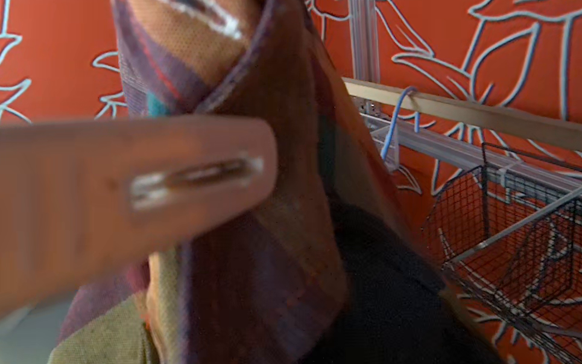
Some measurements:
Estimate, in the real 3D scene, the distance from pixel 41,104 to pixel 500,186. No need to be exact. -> About 733 mm
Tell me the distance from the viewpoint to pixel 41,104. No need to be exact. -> About 590 mm
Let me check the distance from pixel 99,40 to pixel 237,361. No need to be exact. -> About 663 mm
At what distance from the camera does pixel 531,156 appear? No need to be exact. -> About 661 mm
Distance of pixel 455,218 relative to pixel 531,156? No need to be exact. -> About 195 mm
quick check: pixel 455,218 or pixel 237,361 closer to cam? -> Pixel 237,361
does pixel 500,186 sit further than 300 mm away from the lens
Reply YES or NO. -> YES
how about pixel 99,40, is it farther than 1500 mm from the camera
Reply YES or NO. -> NO
